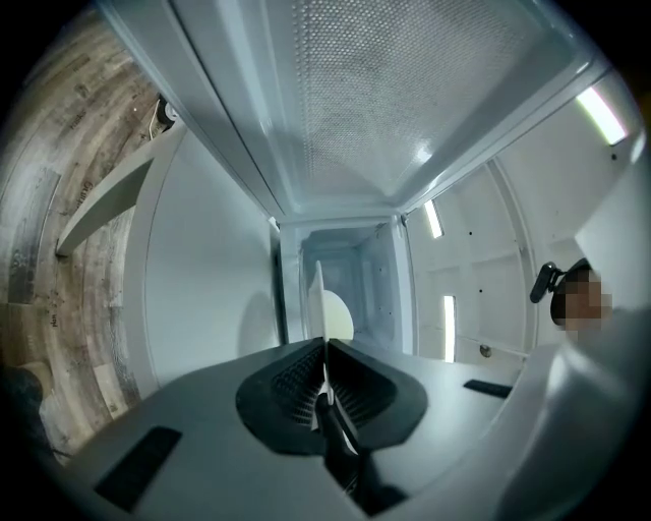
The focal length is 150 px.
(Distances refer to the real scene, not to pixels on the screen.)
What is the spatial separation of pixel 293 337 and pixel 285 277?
0.336 ft

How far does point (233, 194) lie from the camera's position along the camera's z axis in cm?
13.8

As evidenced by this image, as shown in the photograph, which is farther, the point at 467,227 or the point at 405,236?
the point at 467,227

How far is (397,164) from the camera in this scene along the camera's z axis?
0.437ft

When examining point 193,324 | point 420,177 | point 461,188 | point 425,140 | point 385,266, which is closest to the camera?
point 193,324

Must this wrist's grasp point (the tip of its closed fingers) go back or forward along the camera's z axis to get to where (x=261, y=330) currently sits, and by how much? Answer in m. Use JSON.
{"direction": "forward", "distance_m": 0.079}

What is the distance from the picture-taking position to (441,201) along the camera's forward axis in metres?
2.657

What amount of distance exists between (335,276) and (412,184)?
14.92 inches

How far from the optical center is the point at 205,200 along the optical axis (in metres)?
0.095

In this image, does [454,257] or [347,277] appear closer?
[347,277]

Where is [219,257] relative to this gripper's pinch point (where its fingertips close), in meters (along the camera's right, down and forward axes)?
(-0.099, -0.055, 0.004)

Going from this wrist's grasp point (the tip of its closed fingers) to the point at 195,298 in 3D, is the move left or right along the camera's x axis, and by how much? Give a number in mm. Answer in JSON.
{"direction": "left", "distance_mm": 93}

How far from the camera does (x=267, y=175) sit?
0.411ft

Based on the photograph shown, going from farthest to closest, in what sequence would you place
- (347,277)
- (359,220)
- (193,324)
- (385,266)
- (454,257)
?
(454,257), (347,277), (385,266), (359,220), (193,324)

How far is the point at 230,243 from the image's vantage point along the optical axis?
13.3 cm

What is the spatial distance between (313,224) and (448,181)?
207mm

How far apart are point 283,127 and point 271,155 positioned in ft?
0.085

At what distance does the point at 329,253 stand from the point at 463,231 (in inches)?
120.96

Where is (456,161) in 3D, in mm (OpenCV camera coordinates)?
(121, -93, 104)

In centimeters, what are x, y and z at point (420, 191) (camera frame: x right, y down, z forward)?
(12.0, -8.7, 16.9)

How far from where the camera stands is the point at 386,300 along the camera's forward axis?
1.215 ft

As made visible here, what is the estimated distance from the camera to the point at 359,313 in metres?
0.485

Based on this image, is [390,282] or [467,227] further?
[467,227]

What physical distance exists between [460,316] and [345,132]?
3.519 meters

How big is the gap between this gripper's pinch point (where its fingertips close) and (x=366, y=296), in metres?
0.390

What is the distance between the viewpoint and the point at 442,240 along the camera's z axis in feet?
9.134

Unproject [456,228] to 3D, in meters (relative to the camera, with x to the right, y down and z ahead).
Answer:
(2.480, -0.602, 2.410)
